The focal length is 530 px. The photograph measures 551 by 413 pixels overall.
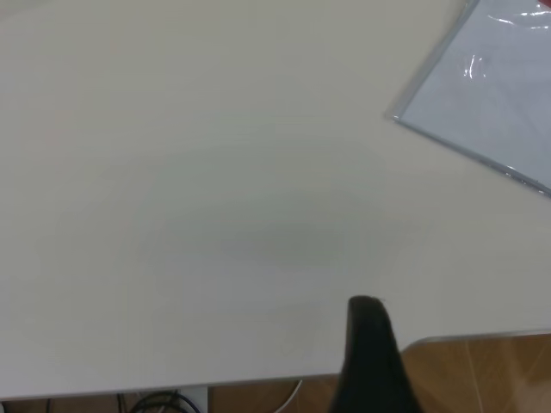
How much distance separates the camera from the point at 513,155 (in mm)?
541

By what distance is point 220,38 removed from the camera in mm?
615

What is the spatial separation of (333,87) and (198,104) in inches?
5.88

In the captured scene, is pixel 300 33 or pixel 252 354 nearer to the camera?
pixel 252 354

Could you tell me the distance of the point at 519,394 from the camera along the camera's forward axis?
126.3cm

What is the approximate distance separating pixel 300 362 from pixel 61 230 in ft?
0.855

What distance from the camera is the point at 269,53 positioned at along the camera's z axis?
60.4 centimetres

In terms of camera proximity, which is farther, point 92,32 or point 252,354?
point 92,32

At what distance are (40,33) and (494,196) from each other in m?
0.536

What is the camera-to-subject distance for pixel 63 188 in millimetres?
532

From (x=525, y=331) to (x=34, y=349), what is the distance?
428mm

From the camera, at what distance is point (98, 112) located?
1.875 ft

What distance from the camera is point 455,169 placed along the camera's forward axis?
0.536 m

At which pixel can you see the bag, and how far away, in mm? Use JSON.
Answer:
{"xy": [491, 95], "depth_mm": 572}

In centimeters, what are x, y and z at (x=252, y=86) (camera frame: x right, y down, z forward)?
(-3.2, -14.0, 58.5)

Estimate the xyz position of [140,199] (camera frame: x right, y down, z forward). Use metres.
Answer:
(-0.140, -0.014, 0.526)

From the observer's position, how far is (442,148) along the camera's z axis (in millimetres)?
547
